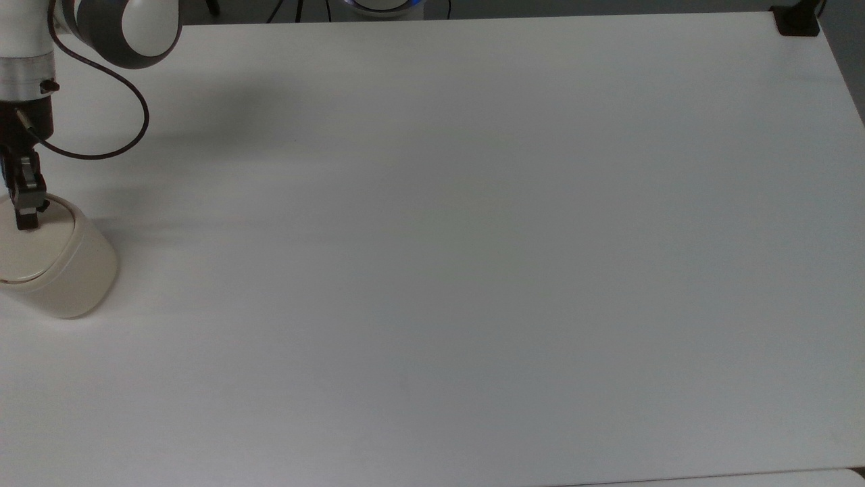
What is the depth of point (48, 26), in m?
0.642
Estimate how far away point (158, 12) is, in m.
0.621
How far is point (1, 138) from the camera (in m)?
0.653
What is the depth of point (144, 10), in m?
0.609
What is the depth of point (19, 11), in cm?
59.3
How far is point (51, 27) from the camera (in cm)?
64.9
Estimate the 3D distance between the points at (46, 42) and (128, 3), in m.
0.115
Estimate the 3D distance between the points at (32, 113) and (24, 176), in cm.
7.2
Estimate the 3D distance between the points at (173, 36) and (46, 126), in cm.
18.3
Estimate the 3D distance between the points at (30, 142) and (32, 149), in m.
0.009
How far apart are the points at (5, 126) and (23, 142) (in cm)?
2.4
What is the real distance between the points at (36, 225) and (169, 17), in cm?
33.1
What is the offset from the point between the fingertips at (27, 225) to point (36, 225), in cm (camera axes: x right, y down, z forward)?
1.1, 0.0, 0.0
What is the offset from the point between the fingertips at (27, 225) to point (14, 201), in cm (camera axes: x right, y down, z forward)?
1.8, -2.6, -5.0
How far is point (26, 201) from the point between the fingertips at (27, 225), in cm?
6.1
